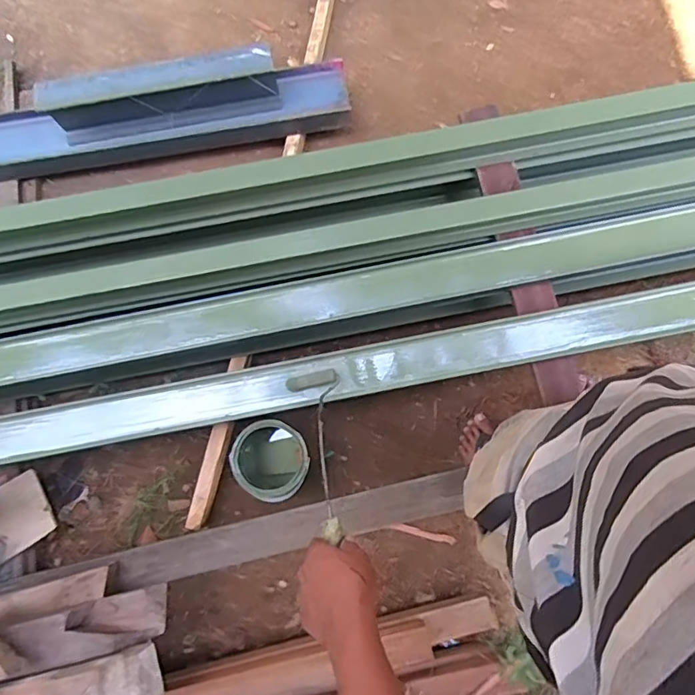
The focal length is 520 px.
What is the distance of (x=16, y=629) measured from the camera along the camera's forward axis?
1.006 metres

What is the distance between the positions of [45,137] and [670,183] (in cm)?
154.7

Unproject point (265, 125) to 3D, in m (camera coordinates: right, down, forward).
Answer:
(-0.220, -0.599, 1.407)

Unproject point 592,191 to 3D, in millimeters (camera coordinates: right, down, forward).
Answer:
(517, -330, 1103)

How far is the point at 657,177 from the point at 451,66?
698mm

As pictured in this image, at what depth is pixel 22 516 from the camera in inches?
49.16

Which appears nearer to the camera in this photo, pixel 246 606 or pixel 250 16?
pixel 246 606

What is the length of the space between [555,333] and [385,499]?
1.750ft

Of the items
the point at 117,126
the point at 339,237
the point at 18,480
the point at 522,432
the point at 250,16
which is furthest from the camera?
the point at 250,16

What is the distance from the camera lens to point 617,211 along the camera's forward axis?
1154 millimetres

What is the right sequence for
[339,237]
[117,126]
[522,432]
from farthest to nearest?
[117,126] > [339,237] > [522,432]

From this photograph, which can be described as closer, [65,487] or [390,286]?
[390,286]

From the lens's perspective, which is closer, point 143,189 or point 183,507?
point 143,189

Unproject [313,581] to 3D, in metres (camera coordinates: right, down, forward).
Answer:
(-0.034, 0.234, 0.521)

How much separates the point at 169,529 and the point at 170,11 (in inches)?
59.62

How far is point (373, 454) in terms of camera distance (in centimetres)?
134.9

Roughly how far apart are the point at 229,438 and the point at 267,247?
1.611 feet

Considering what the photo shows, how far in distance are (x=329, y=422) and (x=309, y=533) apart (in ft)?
0.941

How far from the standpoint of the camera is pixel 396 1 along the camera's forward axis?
153.3 centimetres

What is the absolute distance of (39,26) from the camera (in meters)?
1.582

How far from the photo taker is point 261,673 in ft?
3.763

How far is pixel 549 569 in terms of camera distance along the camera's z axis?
37.8cm

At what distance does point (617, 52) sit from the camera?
59.24 inches
